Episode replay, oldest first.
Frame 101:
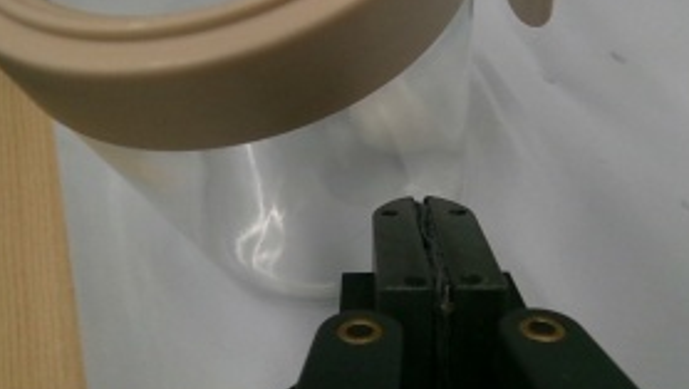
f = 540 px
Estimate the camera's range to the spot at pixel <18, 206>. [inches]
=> 7.4 in.
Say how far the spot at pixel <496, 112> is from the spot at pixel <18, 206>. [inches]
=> 6.3 in.
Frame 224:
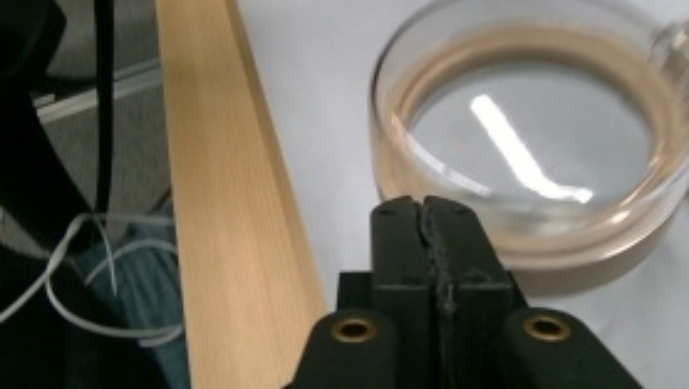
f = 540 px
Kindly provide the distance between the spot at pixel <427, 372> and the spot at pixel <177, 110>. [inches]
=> 11.2 in.
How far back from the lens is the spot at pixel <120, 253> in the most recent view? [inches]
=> 12.5 in.
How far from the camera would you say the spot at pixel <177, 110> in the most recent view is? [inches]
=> 12.9 in.
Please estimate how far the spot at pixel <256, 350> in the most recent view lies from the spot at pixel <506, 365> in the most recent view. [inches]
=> 7.1 in.
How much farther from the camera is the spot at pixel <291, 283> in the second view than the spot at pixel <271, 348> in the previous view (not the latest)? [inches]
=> 4.2 in.
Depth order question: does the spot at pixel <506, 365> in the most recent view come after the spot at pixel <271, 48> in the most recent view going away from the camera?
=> No.
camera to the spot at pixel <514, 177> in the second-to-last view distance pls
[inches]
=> 5.8 in.
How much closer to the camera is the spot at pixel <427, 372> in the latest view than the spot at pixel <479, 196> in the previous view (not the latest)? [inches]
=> 2.8 in.
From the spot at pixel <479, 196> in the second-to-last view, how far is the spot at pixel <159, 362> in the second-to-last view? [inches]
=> 3.8 in.
